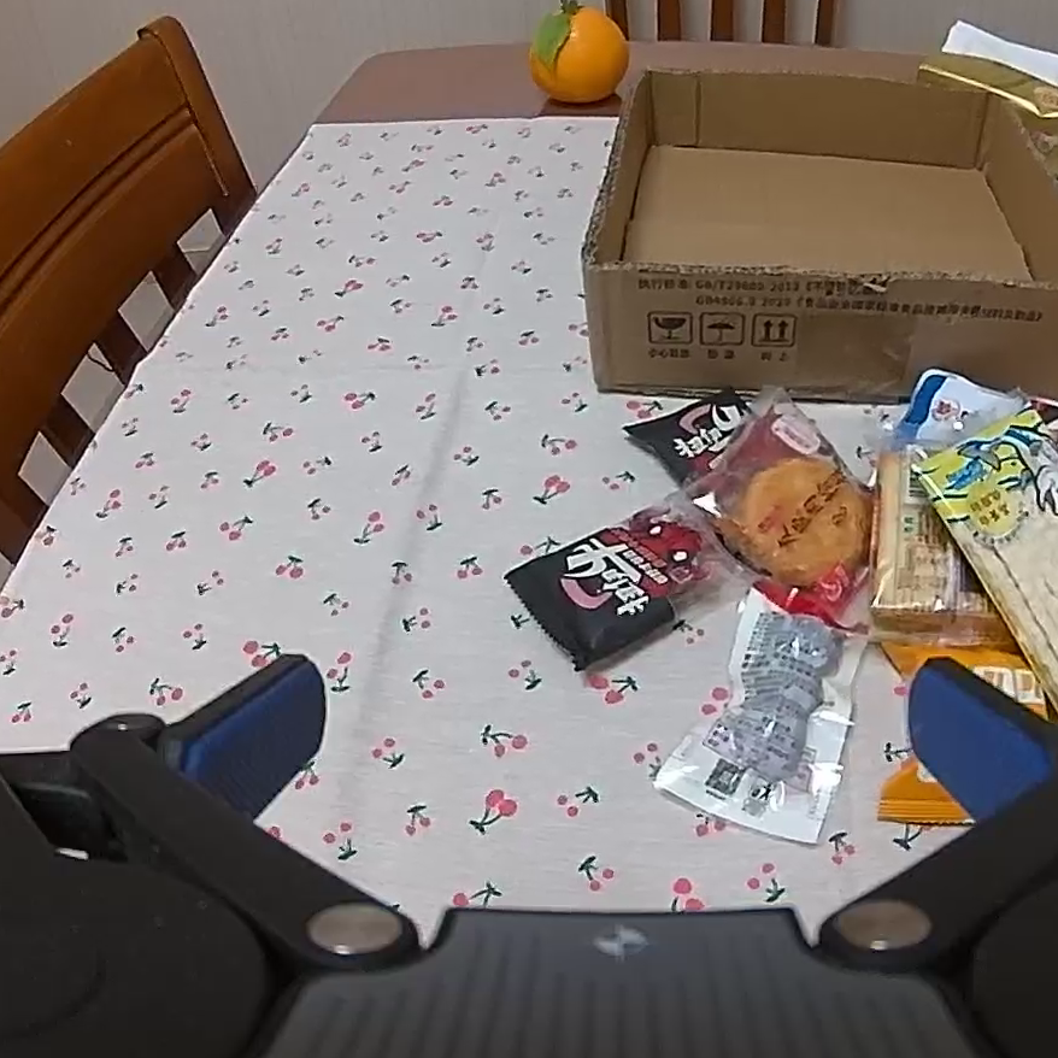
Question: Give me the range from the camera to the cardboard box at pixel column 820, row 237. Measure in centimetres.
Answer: 52.8 cm

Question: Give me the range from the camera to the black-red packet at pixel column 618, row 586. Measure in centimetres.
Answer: 35.4 cm

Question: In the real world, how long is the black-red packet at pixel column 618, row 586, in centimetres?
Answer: 8.3 cm

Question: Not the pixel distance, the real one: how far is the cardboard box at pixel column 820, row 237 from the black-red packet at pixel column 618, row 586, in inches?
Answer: 11.1 in

